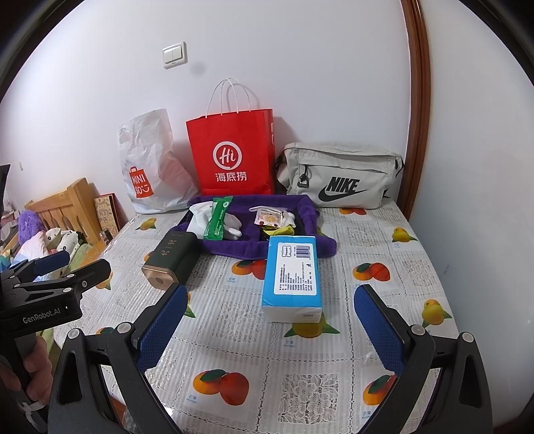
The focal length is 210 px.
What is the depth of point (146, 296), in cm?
35.3
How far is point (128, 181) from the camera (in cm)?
54.4
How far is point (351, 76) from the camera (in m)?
0.480
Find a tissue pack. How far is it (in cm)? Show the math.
Pixel: (294, 272)
Edge pixels: (264, 280), (319, 280)
Size in the image = 319 - 264 = 55 px
Actual size ≈ 8.8 cm
Depth = focal length × actual size / size in the image = 210 × 8.8 / 55 = 33.6 cm
